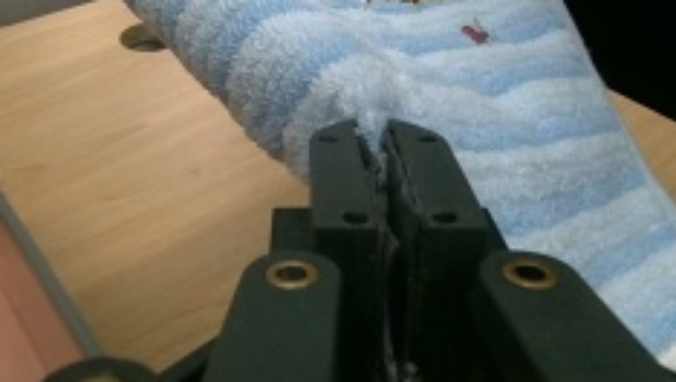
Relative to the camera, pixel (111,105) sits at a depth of 0.437 m.
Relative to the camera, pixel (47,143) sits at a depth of 0.403 m.
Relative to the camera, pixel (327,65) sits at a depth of 0.128 m.
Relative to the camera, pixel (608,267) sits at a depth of 0.154 m.
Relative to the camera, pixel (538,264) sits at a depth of 0.074 m.
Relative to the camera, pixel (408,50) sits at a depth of 0.167 m.
